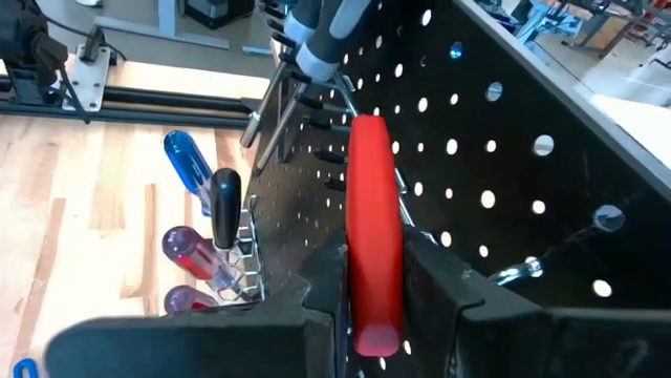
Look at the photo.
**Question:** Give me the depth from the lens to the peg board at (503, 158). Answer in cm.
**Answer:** 10.9 cm

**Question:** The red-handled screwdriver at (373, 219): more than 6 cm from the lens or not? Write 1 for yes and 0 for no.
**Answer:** 1

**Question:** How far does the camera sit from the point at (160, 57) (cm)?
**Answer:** 186.9 cm

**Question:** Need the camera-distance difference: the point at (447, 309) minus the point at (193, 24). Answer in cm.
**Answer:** -213.9 cm

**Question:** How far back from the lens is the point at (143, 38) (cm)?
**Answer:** 192.9 cm

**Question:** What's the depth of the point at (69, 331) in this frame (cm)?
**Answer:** 3.6 cm

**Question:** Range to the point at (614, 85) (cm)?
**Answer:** 297.0 cm

